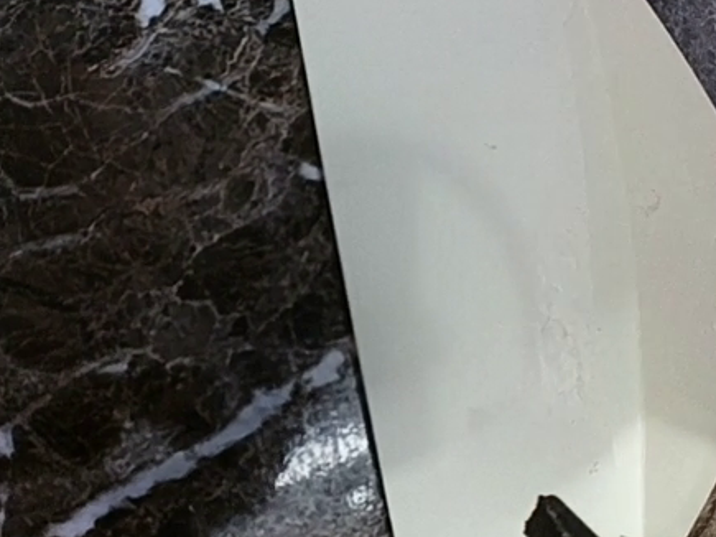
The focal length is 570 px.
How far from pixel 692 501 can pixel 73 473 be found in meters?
0.213

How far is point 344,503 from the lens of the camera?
0.445ft

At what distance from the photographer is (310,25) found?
4.97 inches

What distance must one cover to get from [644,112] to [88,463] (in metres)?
0.195

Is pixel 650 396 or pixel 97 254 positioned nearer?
pixel 97 254

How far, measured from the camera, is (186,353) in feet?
0.386

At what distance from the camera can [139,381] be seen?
0.113 m

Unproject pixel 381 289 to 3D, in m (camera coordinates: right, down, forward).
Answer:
(0.006, 0.005, 0.137)

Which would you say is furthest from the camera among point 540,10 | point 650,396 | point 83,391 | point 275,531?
point 650,396

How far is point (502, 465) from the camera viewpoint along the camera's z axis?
157 mm

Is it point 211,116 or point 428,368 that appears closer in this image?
point 211,116

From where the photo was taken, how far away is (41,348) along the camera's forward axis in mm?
104

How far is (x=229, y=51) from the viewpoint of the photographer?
0.119 meters

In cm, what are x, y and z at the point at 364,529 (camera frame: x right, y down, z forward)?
(0.2, 6.9, 13.9)

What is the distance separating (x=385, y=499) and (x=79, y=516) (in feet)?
0.251

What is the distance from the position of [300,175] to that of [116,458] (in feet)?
0.250

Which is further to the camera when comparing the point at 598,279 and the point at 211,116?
the point at 598,279

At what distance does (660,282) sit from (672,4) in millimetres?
123

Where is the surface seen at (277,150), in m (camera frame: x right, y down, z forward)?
(-0.018, -0.026, 0.125)

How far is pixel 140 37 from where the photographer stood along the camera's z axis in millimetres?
109

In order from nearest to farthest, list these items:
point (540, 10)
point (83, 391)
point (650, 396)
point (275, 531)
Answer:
point (83, 391) < point (275, 531) < point (540, 10) < point (650, 396)

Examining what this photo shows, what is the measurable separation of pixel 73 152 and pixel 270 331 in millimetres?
58

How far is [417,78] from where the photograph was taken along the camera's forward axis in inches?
5.51
